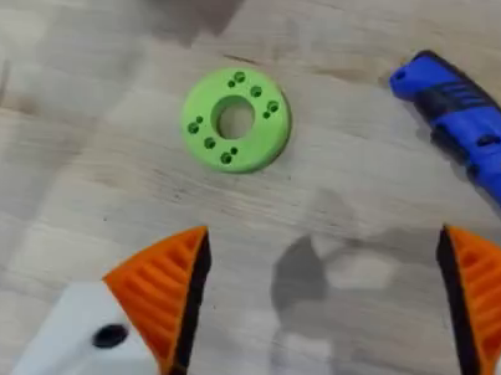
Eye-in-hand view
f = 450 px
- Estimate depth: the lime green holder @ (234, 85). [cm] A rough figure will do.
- 38 cm
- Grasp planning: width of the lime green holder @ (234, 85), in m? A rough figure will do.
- 0.09 m
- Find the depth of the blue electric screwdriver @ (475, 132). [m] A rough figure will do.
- 0.34 m
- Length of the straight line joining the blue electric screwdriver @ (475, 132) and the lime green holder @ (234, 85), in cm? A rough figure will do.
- 20 cm
